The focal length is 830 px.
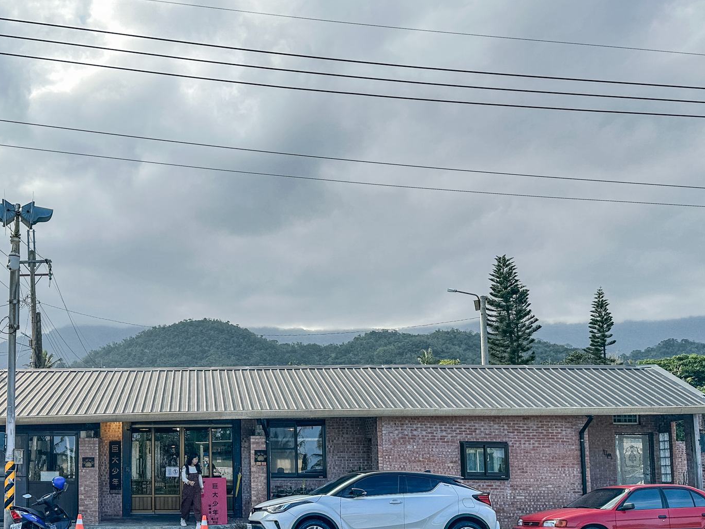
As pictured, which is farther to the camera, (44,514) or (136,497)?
(136,497)

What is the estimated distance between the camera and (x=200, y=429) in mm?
20736

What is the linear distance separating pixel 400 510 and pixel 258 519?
2.56m

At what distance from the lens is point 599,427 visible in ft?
71.5

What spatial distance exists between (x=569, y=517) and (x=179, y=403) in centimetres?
897

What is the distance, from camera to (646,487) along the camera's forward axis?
647 inches

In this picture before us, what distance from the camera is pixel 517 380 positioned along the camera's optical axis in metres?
22.0

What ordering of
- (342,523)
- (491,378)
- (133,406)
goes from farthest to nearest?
(491,378) → (133,406) → (342,523)

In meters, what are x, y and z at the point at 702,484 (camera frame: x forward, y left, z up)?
(20.89, -8.83, -5.54)

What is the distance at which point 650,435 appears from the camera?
22018mm

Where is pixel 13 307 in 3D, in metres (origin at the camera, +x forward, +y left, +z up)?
(17.14, 7.04, -0.90)

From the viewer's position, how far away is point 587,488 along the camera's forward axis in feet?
64.4

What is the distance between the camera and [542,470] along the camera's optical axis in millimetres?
19606

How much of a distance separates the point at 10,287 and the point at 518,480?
40.0 feet

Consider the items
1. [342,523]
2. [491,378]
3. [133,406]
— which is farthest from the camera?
[491,378]

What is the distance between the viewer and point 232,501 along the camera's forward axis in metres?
20.4

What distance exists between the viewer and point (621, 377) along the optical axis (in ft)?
74.2

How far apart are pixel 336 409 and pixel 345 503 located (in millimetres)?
4107

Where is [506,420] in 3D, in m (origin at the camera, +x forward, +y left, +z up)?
(19.75, -3.67, -3.73)

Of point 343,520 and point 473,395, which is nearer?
point 343,520

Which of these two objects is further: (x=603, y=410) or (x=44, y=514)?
(x=603, y=410)

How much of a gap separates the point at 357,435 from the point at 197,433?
4.02 metres

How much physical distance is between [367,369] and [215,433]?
4.66 metres
